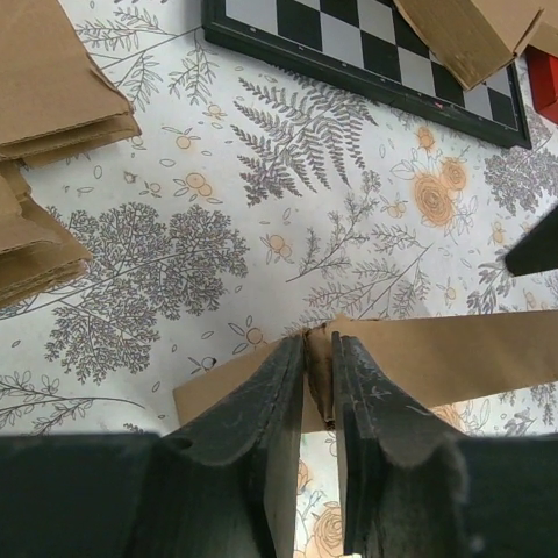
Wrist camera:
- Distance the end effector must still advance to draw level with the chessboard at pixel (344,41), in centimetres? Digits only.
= 28.3
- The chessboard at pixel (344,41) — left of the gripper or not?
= Nope.
